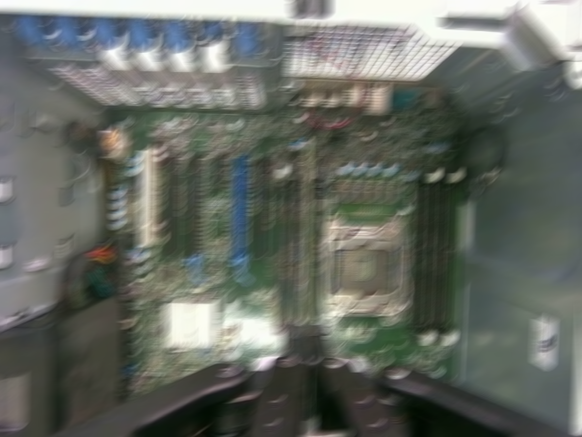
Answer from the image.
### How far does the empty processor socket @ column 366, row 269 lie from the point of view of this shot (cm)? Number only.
33.2

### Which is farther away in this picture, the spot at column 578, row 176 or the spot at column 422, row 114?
spot at column 422, row 114

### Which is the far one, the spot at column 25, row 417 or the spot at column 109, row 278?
spot at column 109, row 278

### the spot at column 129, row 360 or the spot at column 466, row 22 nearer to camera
spot at column 466, row 22

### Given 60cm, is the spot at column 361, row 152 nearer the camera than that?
yes

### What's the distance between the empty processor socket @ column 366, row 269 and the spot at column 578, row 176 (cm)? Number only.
17.8

